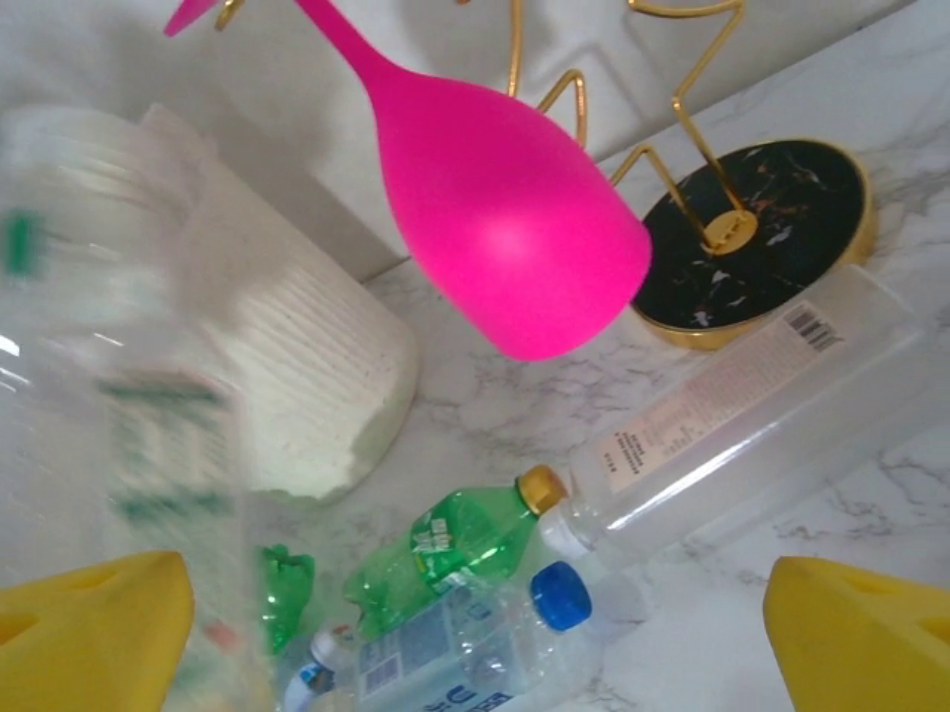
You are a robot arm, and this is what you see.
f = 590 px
Under 0.16m from my fingertips to the green bottle at 477,533? Write 1 for yes and 0 for no.
=> 0
how far ahead of the gripper tips is the blue cap at 558,592 along its axis
=> 0.152m or so.
How far do I shift left or right to line up with the blue cap at 558,592?
=> 0.041m right.
